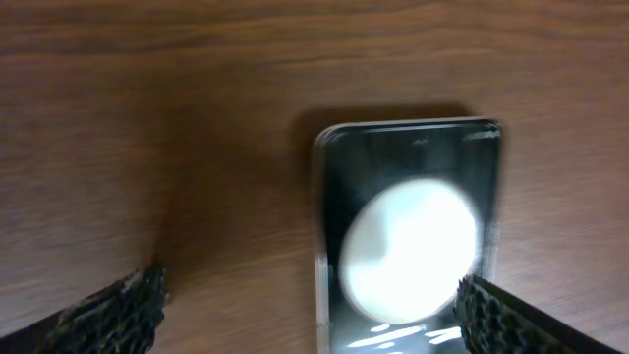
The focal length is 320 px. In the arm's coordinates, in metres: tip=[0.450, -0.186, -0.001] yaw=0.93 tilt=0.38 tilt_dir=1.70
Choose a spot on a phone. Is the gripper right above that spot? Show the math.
Phone: pixel (371, 153)
Spot straight below the gripper: (300, 267)
Offset right in the image ≈ 0.022 m
Offset up in the image ≈ 0.040 m
Image right, in the arm's axes = (cos(yaw), sin(yaw)) = (cos(0.93), sin(0.93)) = (0.598, 0.802)
Image up, in the arm's axes = (-sin(yaw), cos(yaw)) = (-0.802, 0.598)
Move = offset right × image right + offset up × image up = 0.022 × (0.598, 0.802) + 0.040 × (-0.802, 0.598) = (-0.019, 0.042) m
Target = tip + move = (0.450, -0.186) + (-0.019, 0.042) = (0.431, -0.144) m
Distance to move = √((-0.019)² + 0.042²) = 0.046 m
Lined up (within 0.02 m)? 0.046 ≥ 0.02, so no
